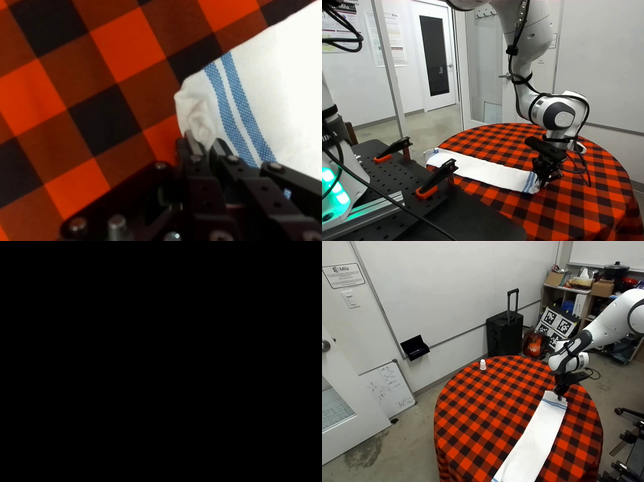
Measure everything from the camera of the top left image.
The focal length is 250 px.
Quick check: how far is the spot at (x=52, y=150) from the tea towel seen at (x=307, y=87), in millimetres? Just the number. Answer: 194
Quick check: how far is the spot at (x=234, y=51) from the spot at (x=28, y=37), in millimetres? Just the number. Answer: 146
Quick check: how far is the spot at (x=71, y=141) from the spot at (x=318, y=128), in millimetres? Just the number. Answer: 186
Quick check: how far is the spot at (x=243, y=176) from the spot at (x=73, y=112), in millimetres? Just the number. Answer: 124
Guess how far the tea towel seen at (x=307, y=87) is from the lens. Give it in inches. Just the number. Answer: 7.4
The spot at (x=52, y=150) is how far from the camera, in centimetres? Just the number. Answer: 17.7
